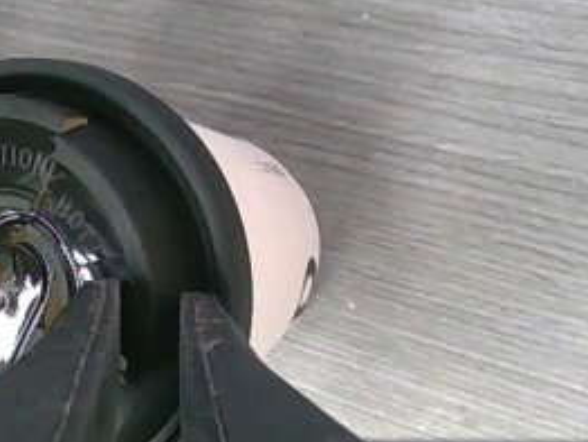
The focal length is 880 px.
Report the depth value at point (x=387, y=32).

9.9 inches.

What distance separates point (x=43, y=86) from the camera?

6.2 inches.

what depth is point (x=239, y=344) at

4.5 inches.

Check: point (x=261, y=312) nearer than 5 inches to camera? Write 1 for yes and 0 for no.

0

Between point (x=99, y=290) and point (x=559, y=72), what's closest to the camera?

Point (x=99, y=290).

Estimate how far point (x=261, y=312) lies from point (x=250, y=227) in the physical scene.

0.7 inches.

